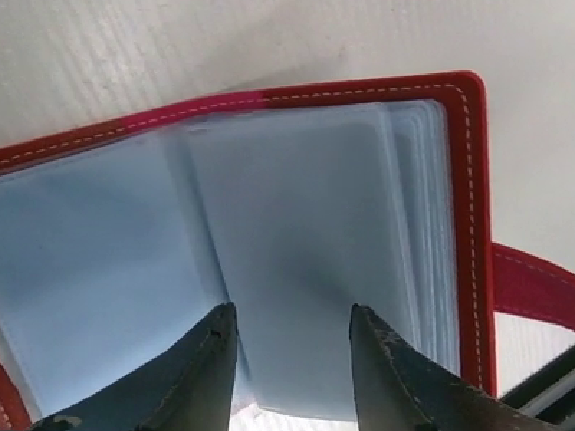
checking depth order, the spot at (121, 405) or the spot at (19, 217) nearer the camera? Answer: spot at (121, 405)
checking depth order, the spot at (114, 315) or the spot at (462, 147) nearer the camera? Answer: spot at (462, 147)
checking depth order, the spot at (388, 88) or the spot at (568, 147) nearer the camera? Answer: spot at (388, 88)
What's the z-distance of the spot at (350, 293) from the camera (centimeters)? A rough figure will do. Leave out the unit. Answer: 15
